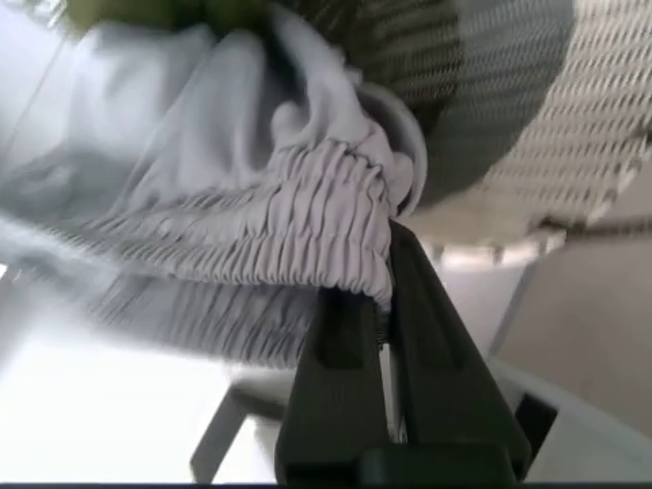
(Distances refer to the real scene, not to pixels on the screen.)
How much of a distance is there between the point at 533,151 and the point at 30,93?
22.32 inches

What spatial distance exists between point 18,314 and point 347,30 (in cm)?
59.5

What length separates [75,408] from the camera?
2.078ft

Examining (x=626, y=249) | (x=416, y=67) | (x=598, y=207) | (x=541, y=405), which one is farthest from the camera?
(x=541, y=405)

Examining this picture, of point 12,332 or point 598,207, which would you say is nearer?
point 598,207

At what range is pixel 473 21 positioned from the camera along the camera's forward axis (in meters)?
0.57

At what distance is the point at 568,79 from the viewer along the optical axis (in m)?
0.46

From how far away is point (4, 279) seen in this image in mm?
552

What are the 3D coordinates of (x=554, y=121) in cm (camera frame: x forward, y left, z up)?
(43.3, -22.9, 12.3)

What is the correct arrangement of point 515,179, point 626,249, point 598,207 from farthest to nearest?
1. point 626,249
2. point 515,179
3. point 598,207

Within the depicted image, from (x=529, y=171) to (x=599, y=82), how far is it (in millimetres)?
135

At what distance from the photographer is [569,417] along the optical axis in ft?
3.24

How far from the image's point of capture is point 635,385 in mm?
778

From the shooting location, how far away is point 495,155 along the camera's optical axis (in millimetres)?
449

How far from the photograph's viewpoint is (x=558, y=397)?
85.8 centimetres

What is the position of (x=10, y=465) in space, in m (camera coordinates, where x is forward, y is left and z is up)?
(0.612, 0.440, -0.308)

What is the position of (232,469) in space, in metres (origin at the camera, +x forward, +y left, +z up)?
(0.634, 0.135, -0.325)

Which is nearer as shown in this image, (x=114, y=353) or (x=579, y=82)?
(x=579, y=82)

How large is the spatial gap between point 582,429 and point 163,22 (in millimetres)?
1129

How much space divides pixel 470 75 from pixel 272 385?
0.58m

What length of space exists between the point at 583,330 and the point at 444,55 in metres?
0.62

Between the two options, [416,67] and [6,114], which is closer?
[6,114]

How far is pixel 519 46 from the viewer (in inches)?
20.85
